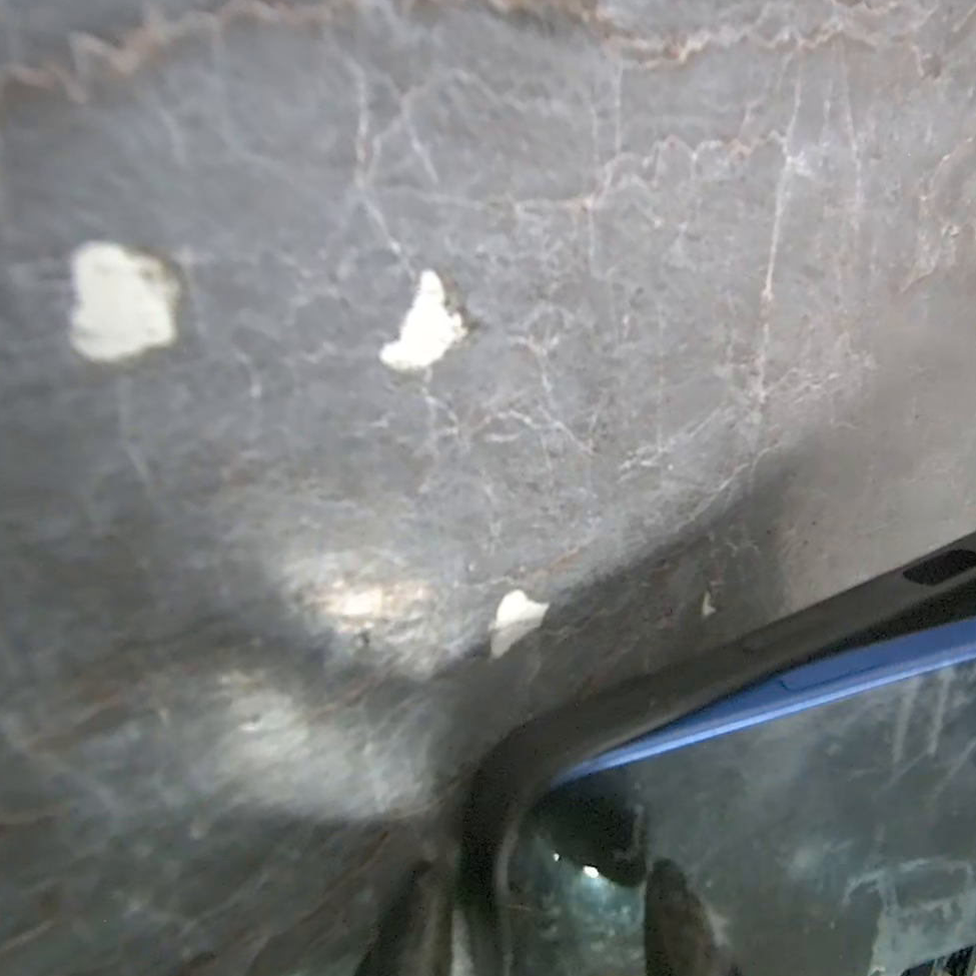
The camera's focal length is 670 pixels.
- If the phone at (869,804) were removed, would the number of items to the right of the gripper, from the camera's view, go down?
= yes
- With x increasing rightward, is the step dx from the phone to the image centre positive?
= no
